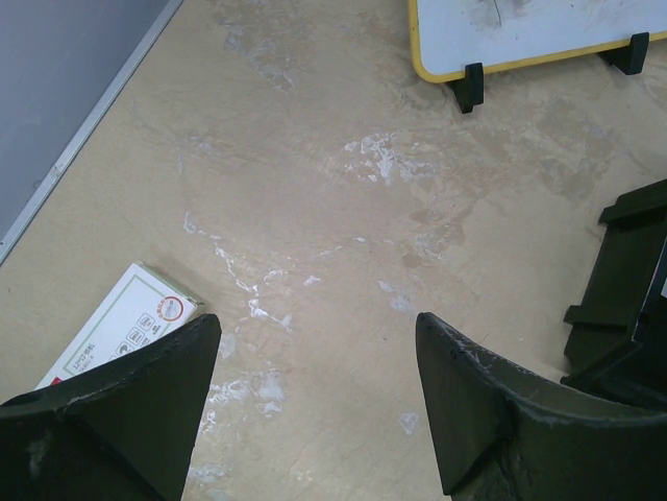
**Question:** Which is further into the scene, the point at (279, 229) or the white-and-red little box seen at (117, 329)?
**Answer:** the point at (279, 229)

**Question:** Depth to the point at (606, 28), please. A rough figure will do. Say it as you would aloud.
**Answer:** three hundred twenty-nine millimetres

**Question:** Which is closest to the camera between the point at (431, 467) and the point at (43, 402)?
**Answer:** the point at (43, 402)

